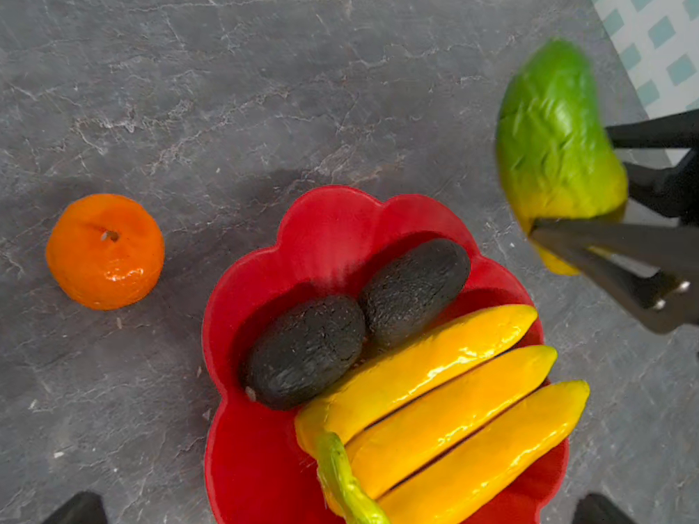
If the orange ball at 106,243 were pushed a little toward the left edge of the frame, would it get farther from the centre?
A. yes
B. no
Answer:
A
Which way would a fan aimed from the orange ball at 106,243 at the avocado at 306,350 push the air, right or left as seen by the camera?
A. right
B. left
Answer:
A
